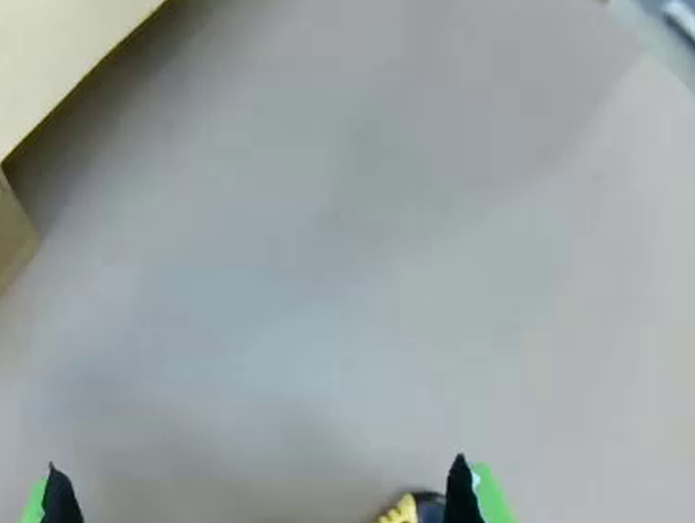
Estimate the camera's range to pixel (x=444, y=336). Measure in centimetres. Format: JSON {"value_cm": 27.5}
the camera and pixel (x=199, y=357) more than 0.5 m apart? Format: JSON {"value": false}
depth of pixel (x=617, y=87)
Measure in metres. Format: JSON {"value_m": 0.332}
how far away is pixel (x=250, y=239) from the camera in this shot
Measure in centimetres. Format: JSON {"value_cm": 26.0}
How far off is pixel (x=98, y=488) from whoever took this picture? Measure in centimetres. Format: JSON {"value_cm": 22.6}
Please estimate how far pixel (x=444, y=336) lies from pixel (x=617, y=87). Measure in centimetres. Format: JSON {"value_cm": 16.8}
